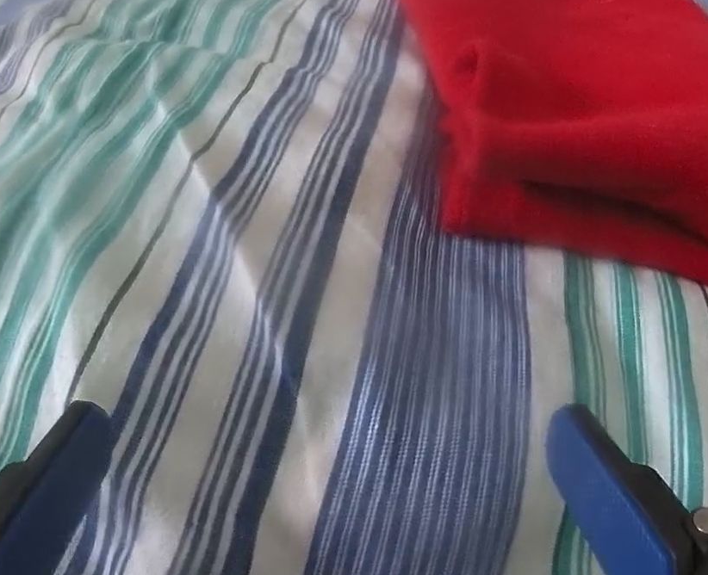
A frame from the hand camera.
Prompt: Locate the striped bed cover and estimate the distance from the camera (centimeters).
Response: [159, 202], 17.5 centimetres

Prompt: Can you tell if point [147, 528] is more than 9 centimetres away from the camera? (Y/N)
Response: Y

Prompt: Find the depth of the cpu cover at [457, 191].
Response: No cpu cover in view

